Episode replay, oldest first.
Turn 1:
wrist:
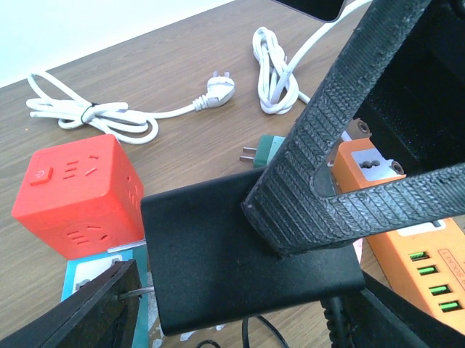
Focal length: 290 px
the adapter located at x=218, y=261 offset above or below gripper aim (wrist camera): 26 mm up
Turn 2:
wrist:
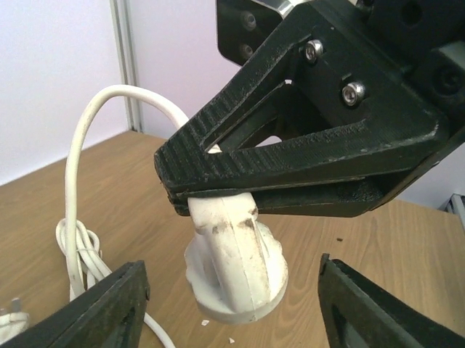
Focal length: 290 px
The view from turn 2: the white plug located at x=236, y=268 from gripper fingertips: 18 mm
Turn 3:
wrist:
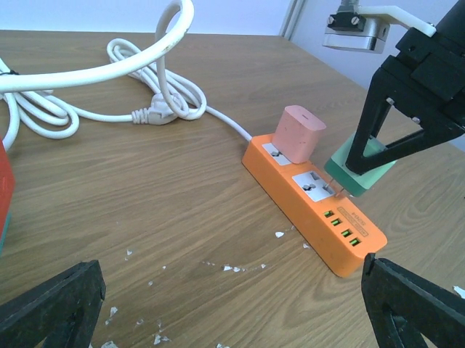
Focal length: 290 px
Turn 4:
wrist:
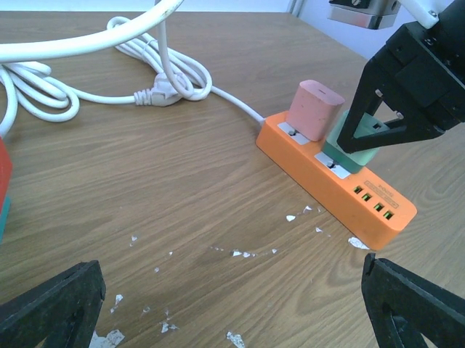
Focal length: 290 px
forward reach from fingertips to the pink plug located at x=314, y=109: 186 mm
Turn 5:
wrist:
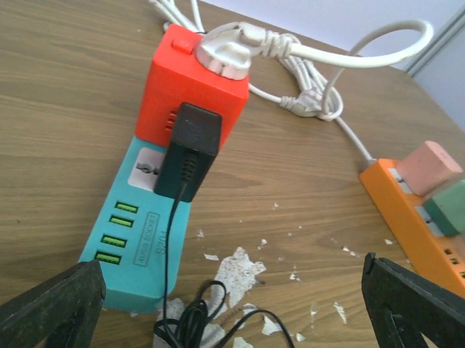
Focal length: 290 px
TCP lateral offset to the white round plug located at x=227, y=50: 3 mm to the left
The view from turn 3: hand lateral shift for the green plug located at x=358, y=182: 106 mm to the right
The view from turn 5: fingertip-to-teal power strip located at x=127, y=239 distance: 76 mm
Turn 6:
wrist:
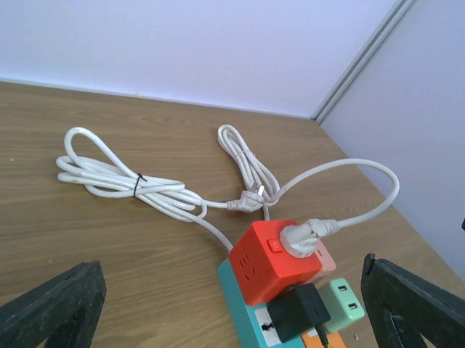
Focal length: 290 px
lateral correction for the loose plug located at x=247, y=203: 21 mm to the right
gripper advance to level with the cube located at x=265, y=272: 119 mm
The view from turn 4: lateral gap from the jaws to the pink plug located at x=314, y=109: 74 mm to the right
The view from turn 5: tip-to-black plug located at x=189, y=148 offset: 22 mm to the left / 24 mm up / 62 mm forward
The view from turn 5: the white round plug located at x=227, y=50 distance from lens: 167 mm
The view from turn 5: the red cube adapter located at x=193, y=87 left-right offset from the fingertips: 23 mm to the left
